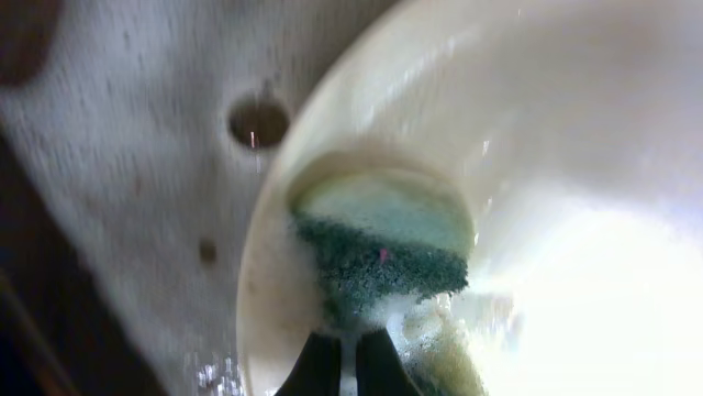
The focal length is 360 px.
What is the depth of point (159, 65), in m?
0.10
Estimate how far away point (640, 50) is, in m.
0.09
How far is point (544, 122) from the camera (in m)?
0.09
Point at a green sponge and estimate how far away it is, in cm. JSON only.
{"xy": [381, 219], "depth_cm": 8.8}
